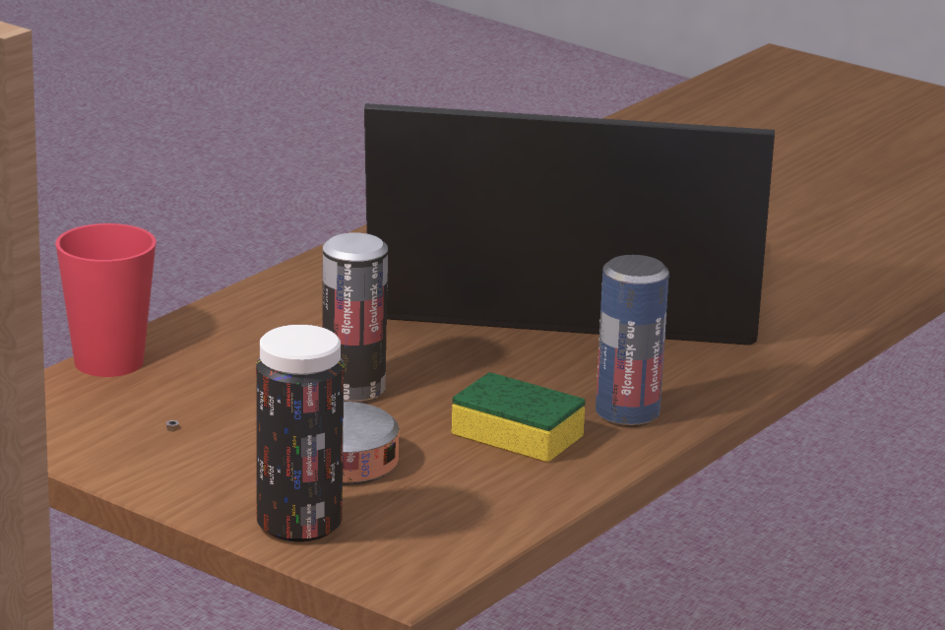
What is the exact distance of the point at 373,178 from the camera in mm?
2330

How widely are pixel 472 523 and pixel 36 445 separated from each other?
1.939 feet

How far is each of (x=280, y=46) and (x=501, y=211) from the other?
290.0 cm

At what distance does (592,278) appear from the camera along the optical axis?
7.764 feet

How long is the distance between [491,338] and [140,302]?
31.6 centimetres

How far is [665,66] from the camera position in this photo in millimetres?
5112

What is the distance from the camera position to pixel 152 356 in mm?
2332

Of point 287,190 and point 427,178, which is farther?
point 287,190

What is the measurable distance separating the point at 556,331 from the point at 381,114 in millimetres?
262

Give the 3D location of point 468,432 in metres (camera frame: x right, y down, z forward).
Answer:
(-0.004, 0.095, 2.201)

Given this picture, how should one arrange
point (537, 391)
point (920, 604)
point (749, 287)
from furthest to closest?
point (920, 604), point (749, 287), point (537, 391)

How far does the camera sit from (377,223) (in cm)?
235.8

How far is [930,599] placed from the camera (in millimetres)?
3316

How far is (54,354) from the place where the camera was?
3885 mm

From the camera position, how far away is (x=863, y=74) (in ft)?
10.10

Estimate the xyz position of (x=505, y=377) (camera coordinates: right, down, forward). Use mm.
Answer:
(27, 51, 2235)

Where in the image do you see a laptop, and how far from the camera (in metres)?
(565, 214), 2.330 metres
